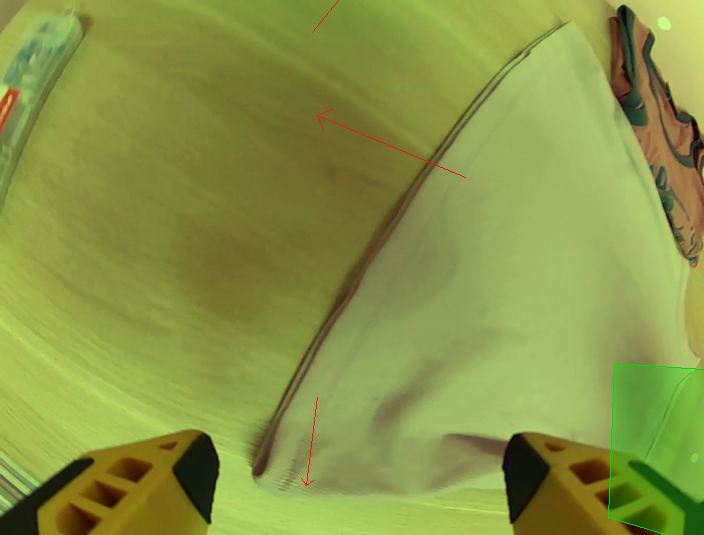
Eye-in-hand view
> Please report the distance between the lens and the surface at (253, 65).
Around 6.0 in
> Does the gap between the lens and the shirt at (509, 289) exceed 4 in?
Yes
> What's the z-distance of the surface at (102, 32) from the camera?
Around 4.7 in
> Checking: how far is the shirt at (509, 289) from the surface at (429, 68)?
Around 5.5 in
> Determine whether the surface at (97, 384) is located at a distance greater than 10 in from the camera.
No
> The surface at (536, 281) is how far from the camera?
Around 8.6 in
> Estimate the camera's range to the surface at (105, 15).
Around 4.6 in
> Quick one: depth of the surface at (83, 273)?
Around 5.1 in
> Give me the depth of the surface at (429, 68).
Around 7.3 in
